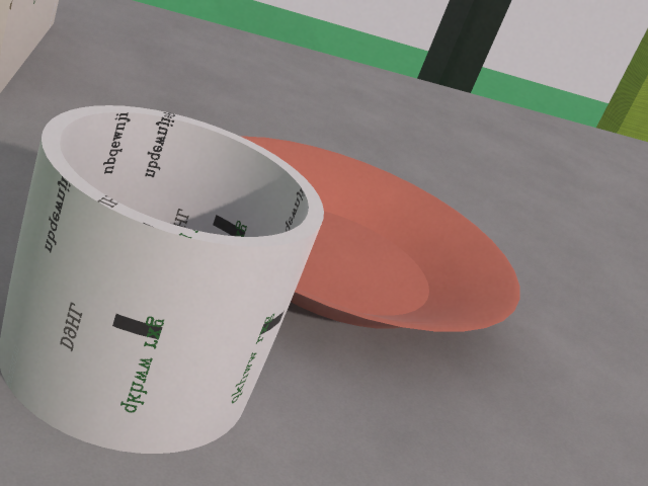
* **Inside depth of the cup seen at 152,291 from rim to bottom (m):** 0.06 m
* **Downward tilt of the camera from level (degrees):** 25 deg
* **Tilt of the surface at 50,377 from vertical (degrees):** 2 deg
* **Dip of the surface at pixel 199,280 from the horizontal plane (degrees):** 90 deg
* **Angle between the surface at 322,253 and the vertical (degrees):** 90 deg
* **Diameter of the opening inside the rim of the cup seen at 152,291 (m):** 0.07 m
